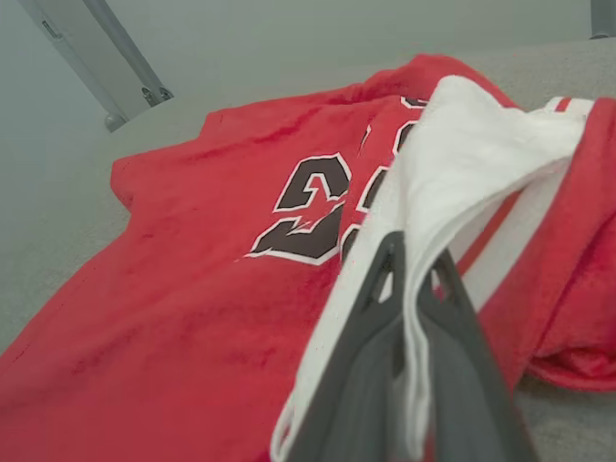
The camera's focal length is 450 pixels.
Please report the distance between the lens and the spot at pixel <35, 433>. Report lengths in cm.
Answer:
23.8cm
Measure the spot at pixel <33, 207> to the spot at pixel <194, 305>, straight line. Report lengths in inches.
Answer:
13.7in
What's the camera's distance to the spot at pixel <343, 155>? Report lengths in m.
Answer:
0.264m
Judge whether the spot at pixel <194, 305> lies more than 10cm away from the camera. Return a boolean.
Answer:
true
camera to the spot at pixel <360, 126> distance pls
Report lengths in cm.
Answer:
26.3cm
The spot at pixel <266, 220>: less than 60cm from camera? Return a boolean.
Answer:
true
